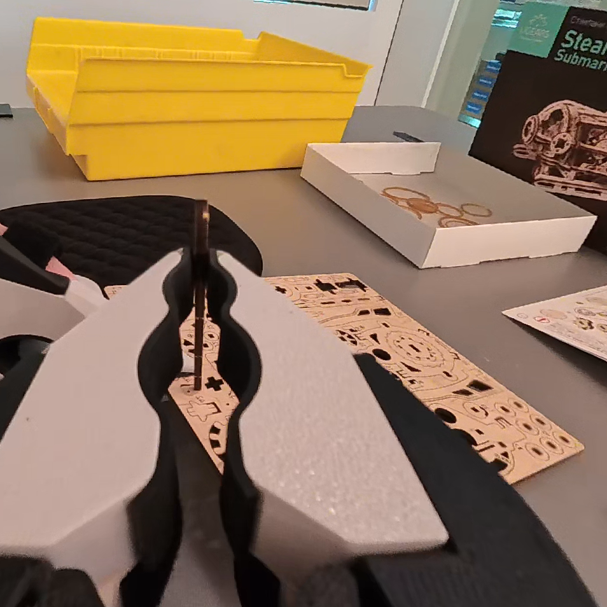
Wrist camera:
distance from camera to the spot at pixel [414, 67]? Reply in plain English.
344.7 centimeters or so.
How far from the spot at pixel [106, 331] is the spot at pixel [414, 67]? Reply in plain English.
About 373.5 centimeters, straight-line.
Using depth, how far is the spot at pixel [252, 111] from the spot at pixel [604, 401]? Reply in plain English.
Just about 34.3 centimeters.
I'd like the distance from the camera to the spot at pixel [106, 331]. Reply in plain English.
It's 9.6 centimeters away.
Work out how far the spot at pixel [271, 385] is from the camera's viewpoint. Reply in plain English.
Roughly 8.9 centimeters from the viewpoint.
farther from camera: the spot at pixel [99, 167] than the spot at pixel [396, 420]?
yep
